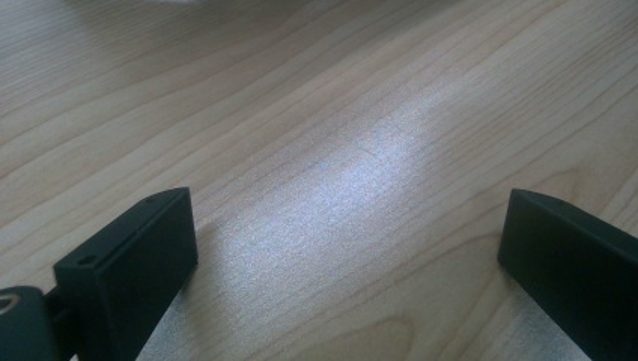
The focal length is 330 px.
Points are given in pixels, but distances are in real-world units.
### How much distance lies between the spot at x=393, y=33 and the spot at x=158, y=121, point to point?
0.137 m

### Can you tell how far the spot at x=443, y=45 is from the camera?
0.183 m

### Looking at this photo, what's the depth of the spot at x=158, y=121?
0.162 m

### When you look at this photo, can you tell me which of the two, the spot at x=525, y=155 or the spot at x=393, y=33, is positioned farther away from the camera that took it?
the spot at x=393, y=33

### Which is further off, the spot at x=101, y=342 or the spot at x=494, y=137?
the spot at x=494, y=137

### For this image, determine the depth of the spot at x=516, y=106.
0.163 m

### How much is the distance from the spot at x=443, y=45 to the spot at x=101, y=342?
0.197 m

